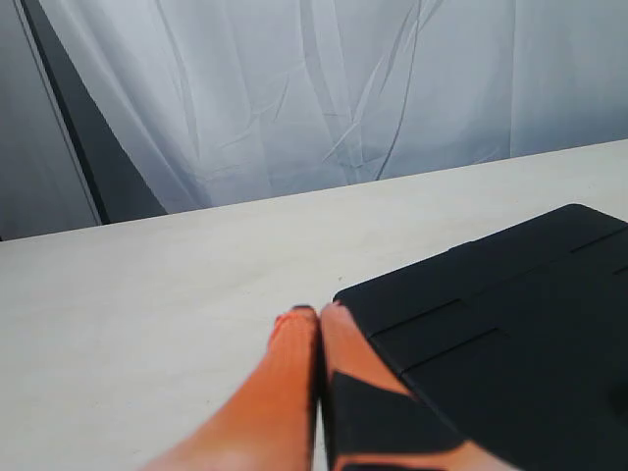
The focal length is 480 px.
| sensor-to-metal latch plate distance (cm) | Not in this picture. |
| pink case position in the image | Not visible. |
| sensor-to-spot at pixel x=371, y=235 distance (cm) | 57.7 |
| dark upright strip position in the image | x=84, y=137 |
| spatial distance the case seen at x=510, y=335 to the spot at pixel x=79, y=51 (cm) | 59.1 |
